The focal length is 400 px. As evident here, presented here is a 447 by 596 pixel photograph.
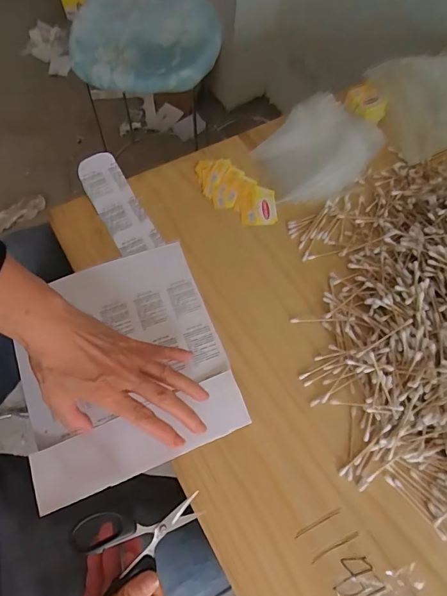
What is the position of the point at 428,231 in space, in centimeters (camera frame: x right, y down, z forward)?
(24.0, -7.9, 47.2)

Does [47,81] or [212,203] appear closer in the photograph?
[212,203]

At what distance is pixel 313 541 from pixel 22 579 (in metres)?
0.258

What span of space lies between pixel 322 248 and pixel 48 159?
0.956 m

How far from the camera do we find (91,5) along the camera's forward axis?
2.592 ft

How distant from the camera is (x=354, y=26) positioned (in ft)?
3.586

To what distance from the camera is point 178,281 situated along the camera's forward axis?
47.5 centimetres

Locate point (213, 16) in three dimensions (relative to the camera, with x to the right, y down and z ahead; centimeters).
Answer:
(-1.9, -54.1, 77.4)

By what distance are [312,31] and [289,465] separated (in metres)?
1.155

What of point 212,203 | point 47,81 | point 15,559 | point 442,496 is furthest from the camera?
point 47,81

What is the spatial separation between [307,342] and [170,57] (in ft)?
1.975

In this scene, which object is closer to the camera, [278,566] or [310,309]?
[278,566]

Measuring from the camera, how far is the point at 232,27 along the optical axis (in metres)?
1.116

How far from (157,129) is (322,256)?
2.924 feet

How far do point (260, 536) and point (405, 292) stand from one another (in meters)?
0.286

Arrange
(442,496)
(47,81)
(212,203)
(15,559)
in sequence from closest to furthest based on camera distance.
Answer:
1. (15,559)
2. (442,496)
3. (212,203)
4. (47,81)

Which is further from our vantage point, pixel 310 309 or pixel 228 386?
pixel 310 309

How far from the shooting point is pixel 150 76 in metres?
0.722

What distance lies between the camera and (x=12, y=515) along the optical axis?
379 mm

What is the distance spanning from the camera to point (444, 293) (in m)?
0.451

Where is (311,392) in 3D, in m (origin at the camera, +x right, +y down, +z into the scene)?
(0.094, 0.101, 0.428)

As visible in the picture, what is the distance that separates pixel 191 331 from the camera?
0.452 m

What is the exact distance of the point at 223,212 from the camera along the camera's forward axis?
0.515 meters
